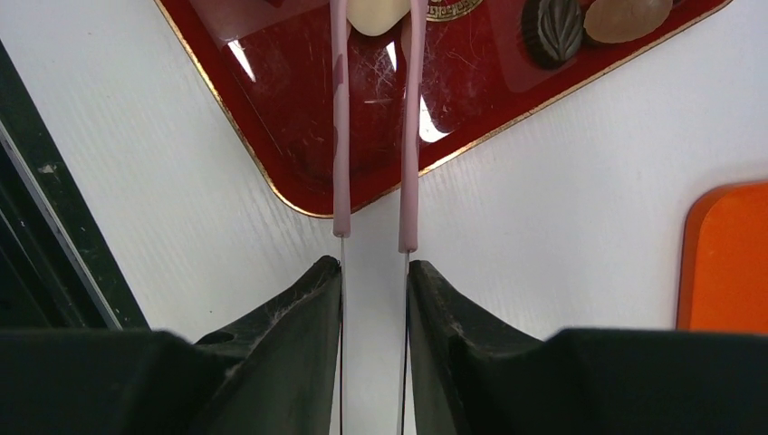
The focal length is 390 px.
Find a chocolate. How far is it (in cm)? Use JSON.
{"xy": [552, 18], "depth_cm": 17.3}
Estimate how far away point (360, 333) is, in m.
0.22
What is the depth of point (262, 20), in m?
0.18
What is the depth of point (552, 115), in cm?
19.6
